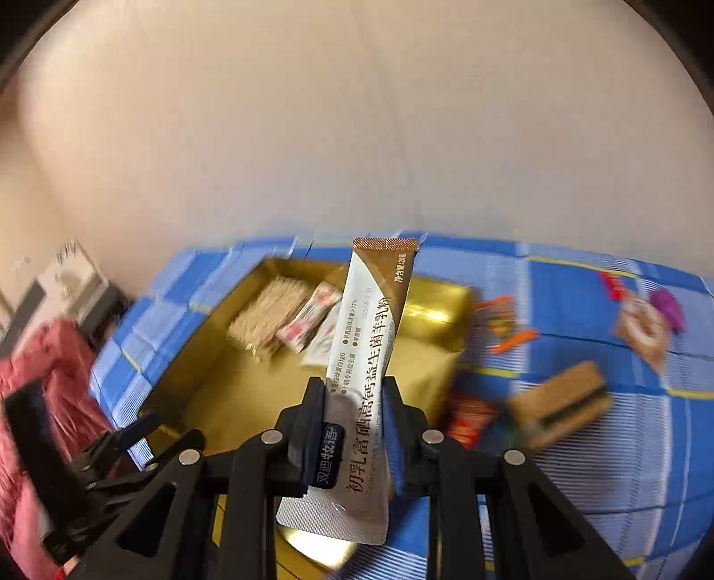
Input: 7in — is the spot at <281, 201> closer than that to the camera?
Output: no
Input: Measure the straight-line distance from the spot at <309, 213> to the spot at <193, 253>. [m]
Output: 0.320
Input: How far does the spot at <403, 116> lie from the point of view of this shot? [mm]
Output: 270
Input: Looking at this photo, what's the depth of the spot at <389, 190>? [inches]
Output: 14.3
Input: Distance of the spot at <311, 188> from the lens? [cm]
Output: 41.1
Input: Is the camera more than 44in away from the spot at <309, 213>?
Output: no
